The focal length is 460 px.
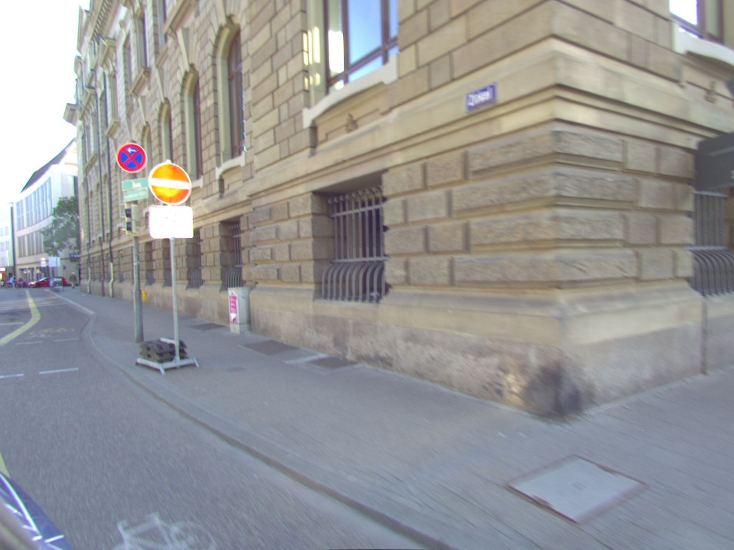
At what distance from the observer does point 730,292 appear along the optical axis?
6.10 metres

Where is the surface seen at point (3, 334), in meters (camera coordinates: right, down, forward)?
(-9.91, 1.58, 12.77)

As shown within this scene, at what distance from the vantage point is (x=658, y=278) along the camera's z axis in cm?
498

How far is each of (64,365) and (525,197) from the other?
302 inches

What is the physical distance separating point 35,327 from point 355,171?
13.0m

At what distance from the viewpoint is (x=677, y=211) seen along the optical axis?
17.3 feet

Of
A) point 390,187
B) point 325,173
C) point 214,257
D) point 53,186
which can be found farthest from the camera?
point 53,186

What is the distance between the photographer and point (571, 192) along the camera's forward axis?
13.6 feet

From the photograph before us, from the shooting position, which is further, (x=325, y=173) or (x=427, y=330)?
(x=325, y=173)

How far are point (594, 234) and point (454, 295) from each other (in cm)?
163

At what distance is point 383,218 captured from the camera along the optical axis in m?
6.92

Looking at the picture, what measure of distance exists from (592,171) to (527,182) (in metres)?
0.67

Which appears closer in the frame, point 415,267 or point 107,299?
point 415,267

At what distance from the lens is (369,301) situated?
23.3 feet

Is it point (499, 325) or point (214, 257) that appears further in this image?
point (214, 257)

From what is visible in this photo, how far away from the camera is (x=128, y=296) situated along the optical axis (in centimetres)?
2307

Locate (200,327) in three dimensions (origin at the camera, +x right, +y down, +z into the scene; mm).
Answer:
(-4466, 1371, 12410)

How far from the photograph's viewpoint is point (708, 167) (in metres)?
5.32

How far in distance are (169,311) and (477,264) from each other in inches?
558

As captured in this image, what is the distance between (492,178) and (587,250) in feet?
3.96

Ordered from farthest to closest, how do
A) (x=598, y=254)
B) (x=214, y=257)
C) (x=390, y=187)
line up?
(x=214, y=257), (x=390, y=187), (x=598, y=254)

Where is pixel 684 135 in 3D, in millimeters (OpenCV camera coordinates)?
(3799, -1622, 5375)

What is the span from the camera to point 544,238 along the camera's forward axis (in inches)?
167
